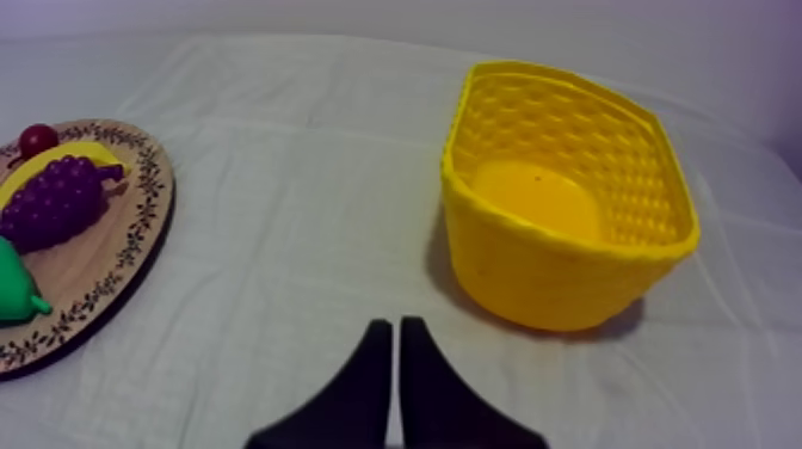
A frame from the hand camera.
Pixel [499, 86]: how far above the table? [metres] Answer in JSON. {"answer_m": 0.078}
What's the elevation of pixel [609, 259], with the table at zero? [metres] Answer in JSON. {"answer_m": 0.099}
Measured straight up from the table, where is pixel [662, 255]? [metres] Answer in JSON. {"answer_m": 0.103}
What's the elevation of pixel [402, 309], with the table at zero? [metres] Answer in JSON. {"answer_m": 0.000}
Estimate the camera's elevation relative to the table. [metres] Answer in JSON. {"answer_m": 0.263}
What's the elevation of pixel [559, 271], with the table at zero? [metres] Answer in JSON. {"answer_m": 0.079}
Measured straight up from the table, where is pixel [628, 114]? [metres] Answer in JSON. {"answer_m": 0.088}
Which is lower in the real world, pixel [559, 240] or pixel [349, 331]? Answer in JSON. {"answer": "pixel [349, 331]"}
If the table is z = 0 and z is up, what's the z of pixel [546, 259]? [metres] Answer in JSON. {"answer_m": 0.086}
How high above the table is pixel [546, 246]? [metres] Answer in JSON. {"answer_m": 0.097}
